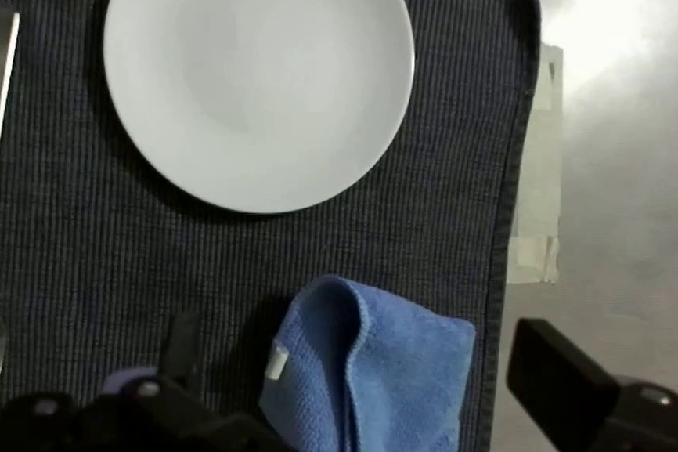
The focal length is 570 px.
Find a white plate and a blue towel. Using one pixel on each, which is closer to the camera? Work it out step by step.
White plate: at (258, 71), depth: about 26.4 cm
Blue towel: at (363, 396), depth: about 24.0 cm
Comparison: 24.0 < 26.4
Closer to the camera: blue towel
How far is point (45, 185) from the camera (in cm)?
25.9
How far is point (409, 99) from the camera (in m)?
0.278
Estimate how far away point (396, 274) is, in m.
0.282
